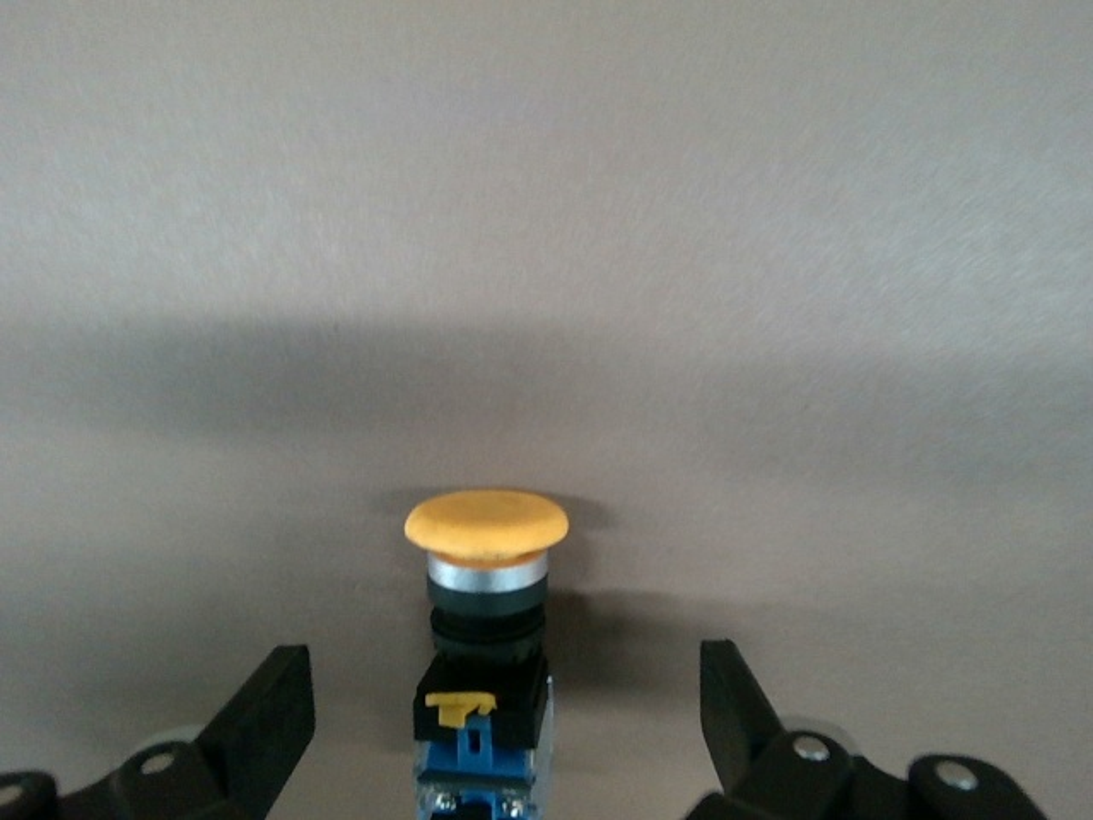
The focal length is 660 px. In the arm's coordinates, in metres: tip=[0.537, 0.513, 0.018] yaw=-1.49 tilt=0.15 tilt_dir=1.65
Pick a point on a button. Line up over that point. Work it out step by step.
Button: pixel (487, 656)
Spot straight below the gripper: (507, 653)
Gap right in the picture ≈ -0.003 m
Gap up in the picture ≈ 0.001 m
Picture right, in the arm's axes = (cos(yaw), sin(yaw)) = (cos(-1.49), sin(-1.49)) = (0.081, -0.997)
Picture up, in the arm's axes = (-sin(yaw), cos(yaw)) = (0.997, 0.081)
Move = gap right * picture right + gap up * picture up = -0.003 * (0.081, -0.997) + 0.001 * (0.997, 0.081) = (0.001, 0.003) m
Goal = tip + move = (0.537, 0.513) + (0.001, 0.003) = (0.538, 0.516) m
Length of the move = sqrt(0.001^2 + 0.003^2) = 0.003 m
Lined up already (within 0.02 m)? 0.003 < 0.02, so yes
